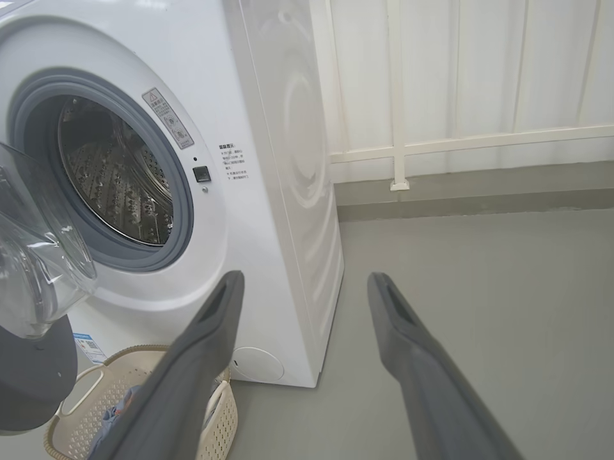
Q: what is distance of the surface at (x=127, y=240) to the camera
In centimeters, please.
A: 58.9 cm
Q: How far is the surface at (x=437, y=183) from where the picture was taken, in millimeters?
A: 1165 mm
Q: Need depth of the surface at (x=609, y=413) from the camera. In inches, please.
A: 18.1 in
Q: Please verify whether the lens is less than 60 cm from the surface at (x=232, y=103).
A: yes
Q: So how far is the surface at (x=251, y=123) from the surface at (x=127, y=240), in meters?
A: 0.388 m
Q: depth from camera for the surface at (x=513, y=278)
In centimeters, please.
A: 75.0 cm
